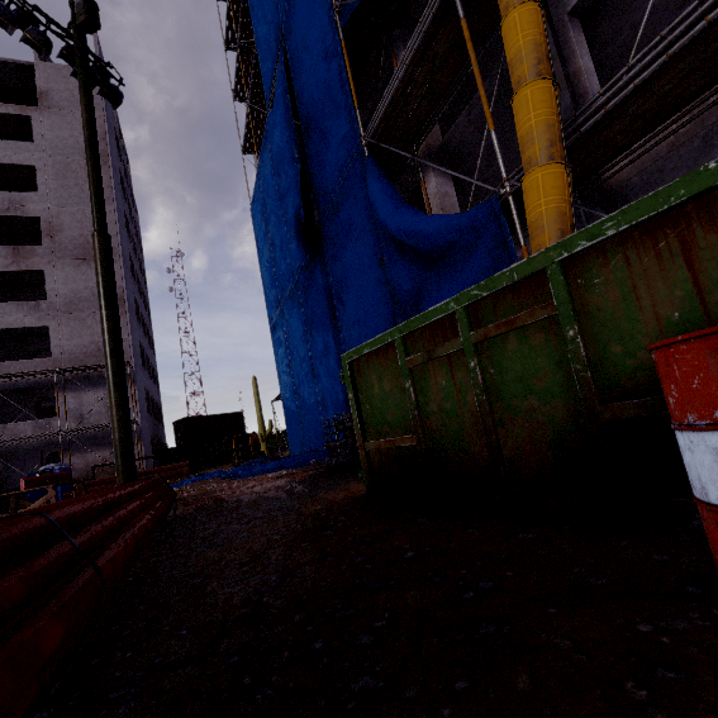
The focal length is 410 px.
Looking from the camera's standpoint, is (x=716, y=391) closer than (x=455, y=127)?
Yes

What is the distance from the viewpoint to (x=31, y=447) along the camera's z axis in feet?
85.2

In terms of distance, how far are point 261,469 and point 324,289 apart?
269 inches

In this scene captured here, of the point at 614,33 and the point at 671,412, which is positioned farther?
the point at 614,33

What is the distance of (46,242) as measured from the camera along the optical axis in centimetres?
2905

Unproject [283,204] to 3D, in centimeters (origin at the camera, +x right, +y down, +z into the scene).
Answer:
(-318, -651, 1741)

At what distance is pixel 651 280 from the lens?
83.2 inches

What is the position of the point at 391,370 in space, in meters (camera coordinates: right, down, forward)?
(0.33, 0.12, 3.99)

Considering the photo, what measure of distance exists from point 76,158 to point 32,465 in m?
23.0

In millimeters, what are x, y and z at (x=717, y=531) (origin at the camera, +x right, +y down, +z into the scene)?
(1231, 592, 1341)

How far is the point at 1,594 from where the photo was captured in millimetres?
1196

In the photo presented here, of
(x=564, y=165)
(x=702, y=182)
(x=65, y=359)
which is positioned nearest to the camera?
(x=702, y=182)

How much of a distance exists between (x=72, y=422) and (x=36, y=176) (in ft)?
63.5

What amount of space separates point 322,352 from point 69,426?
21.3m

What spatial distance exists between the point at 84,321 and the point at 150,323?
1848 centimetres

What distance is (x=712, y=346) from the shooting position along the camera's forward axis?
50.5 inches

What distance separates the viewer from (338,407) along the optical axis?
47.9 ft

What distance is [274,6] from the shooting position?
16.3m

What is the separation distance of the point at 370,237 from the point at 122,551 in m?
9.46

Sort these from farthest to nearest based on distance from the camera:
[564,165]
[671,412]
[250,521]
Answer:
[250,521]
[564,165]
[671,412]

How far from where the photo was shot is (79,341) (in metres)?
28.3

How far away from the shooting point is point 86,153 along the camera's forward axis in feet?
28.9
